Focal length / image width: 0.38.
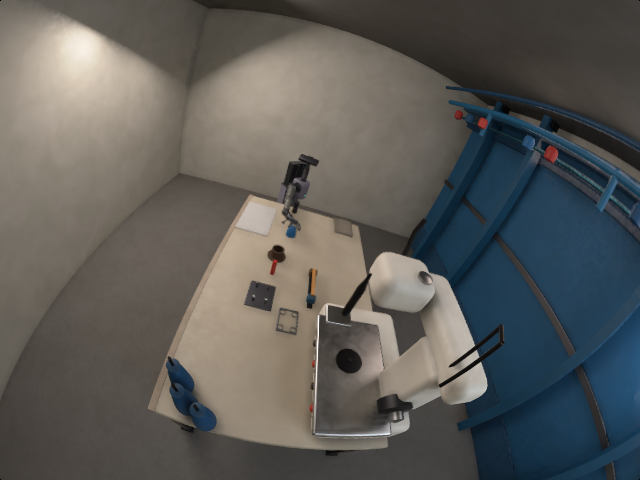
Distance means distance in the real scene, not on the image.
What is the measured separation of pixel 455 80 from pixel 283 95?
2660mm

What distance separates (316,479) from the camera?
3.827ft

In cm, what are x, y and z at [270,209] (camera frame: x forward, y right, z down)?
(238.1, -50.0, -30.8)

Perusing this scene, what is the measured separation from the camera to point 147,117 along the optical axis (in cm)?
230.4

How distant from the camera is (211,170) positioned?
3864mm

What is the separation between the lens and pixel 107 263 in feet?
6.409

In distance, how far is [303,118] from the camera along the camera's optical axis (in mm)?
3354

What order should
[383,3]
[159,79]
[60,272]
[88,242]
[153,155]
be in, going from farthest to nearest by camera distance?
[153,155] → [159,79] → [88,242] → [60,272] → [383,3]

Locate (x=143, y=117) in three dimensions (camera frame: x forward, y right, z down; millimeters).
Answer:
(2221, -2265, -1572)

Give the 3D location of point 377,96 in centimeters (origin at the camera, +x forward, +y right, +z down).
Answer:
(310.0, 86.3, -215.3)

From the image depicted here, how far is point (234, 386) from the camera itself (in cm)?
101.8

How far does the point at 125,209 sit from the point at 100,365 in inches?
82.87

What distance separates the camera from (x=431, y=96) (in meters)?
3.010

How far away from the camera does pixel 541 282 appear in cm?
160.6

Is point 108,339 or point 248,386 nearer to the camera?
point 248,386

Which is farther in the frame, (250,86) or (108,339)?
(250,86)

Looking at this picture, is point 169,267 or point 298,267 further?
point 169,267

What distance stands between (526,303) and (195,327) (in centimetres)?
283.4

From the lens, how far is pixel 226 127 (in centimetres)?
341.8

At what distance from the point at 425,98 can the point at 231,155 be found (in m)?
3.295

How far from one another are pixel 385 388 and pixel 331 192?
11.460ft

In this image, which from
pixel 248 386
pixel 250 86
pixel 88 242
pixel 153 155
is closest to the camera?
pixel 248 386

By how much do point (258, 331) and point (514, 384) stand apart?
2.421 metres
